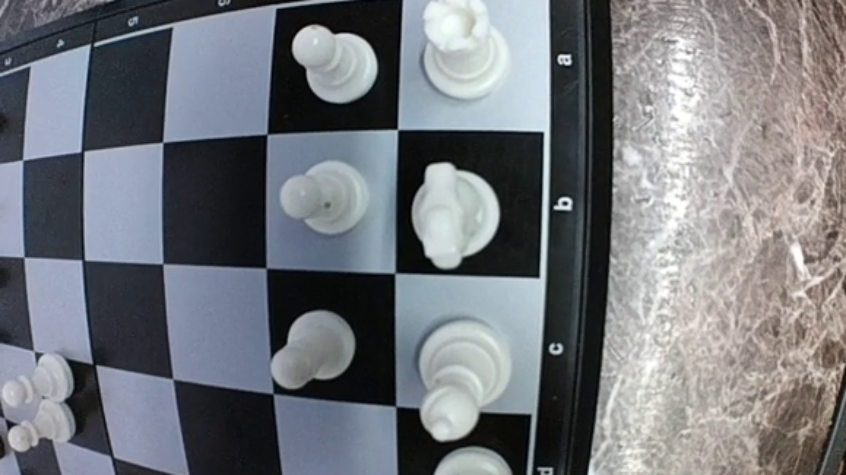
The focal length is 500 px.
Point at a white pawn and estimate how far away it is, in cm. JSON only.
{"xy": [319, 347], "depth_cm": 10.5}
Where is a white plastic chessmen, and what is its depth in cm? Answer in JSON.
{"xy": [342, 73], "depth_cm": 9.9}
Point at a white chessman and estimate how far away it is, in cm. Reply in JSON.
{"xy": [465, 69], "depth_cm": 9.6}
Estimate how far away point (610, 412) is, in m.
0.126
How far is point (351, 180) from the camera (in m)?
0.105
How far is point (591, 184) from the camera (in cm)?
10.3
